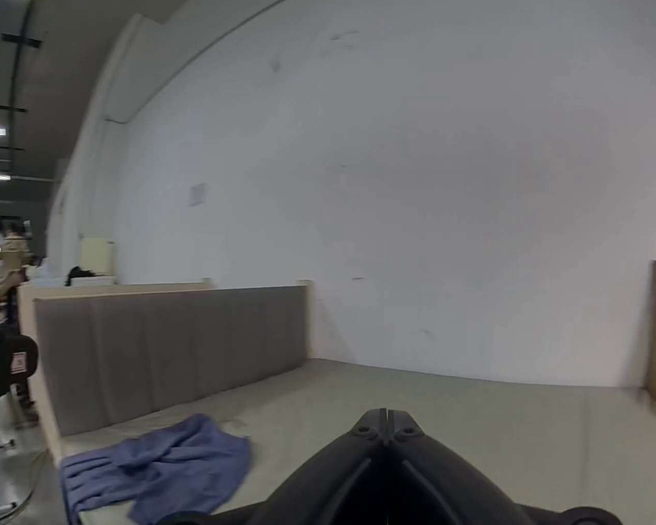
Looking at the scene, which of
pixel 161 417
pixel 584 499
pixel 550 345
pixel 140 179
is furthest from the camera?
pixel 140 179

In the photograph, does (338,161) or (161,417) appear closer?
(161,417)

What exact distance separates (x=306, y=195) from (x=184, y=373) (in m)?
1.020

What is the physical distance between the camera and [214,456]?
528 millimetres

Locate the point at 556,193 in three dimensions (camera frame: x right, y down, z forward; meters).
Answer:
(0.845, -0.287, 0.856)

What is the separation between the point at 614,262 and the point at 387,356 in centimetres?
102.8

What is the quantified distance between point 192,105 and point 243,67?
691 mm

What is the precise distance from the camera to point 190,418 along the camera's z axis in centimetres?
67.1

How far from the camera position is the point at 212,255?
193.7cm

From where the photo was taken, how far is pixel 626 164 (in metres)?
0.676

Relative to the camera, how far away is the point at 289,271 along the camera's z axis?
1541mm

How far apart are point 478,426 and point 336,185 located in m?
1.186

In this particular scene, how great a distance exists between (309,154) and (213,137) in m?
1.010

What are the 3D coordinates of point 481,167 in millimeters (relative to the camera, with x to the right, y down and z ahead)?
(598, -398, 1030)

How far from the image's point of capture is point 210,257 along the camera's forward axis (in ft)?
6.377

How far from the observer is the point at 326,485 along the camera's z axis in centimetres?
6.0

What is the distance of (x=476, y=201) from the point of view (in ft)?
3.402

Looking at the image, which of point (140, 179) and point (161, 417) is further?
point (140, 179)

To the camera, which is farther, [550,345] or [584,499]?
[550,345]

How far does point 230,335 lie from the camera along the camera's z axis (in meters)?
1.002

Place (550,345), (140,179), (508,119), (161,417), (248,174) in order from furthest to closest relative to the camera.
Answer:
(140,179) > (248,174) > (508,119) > (550,345) > (161,417)

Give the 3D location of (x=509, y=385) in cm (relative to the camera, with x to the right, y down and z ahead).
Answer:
(64.9, 44.8, 85.7)

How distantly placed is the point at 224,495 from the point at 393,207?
3.828ft
